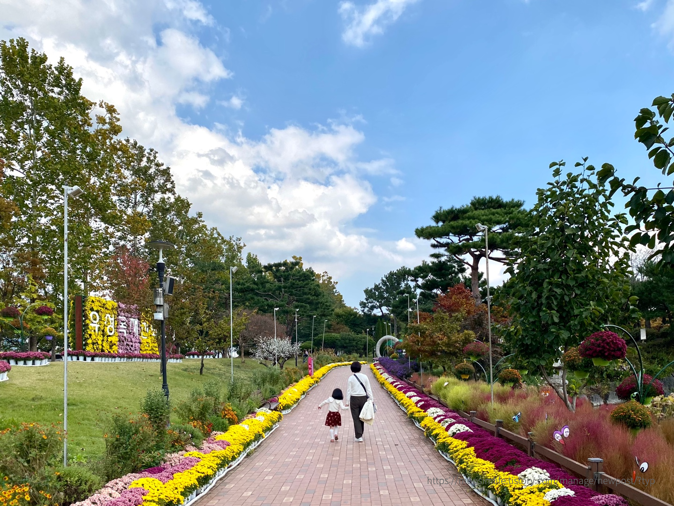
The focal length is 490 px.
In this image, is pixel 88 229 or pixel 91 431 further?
pixel 88 229

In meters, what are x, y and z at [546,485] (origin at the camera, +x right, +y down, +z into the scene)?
(2.47, 2.74, 5.78)

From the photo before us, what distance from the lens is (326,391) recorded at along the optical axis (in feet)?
79.4

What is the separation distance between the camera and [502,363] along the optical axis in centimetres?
1920

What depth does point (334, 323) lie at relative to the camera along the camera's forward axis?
78.9m

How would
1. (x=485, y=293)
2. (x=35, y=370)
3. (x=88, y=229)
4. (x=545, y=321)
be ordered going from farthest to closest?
(x=485, y=293)
(x=88, y=229)
(x=35, y=370)
(x=545, y=321)

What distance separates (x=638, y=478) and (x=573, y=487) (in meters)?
0.68

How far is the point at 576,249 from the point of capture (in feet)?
26.5

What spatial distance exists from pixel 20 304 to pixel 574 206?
941 inches

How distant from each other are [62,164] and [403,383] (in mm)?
18741

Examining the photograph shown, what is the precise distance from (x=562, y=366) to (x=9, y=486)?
28.7ft

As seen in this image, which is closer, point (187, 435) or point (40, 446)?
point (40, 446)

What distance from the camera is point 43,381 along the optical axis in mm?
17000

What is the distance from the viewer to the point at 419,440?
1131 centimetres

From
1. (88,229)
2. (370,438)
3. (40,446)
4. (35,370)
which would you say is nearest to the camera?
(40,446)

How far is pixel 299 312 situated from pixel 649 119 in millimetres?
58132

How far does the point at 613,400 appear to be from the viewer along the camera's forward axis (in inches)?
989

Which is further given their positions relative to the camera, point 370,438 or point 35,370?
point 35,370

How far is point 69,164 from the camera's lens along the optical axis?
22562mm

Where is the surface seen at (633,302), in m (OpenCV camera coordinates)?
(4.78, 0.79, 7.92)

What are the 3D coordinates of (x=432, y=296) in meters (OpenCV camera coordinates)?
(8.95, 4.05, 46.09)

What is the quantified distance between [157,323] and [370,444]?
2252 cm

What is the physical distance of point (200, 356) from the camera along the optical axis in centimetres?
4684
